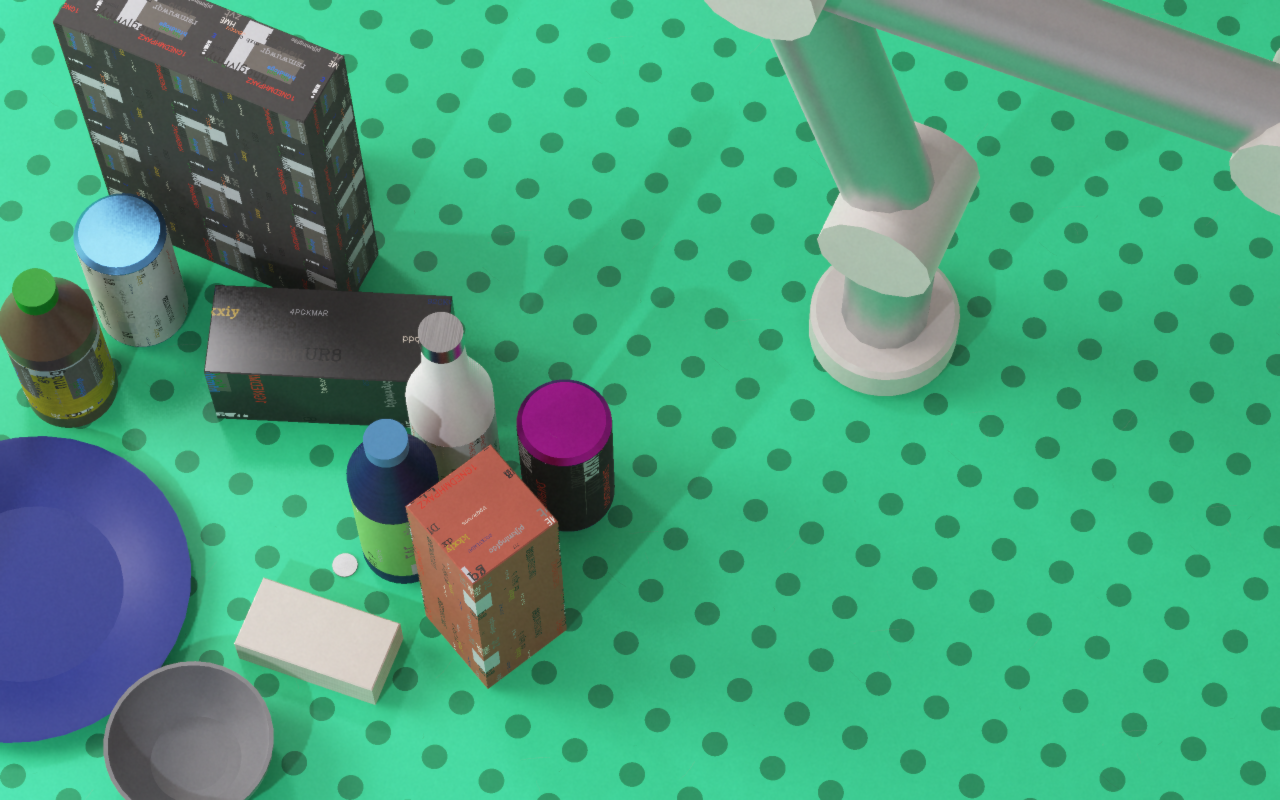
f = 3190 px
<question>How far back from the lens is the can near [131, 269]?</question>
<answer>2.25 m.</answer>
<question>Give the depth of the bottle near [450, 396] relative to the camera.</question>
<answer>Somewhere near 2.15 m.</answer>
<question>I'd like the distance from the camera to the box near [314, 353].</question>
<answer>The box near [314, 353] sits about 2.26 m away.</answer>
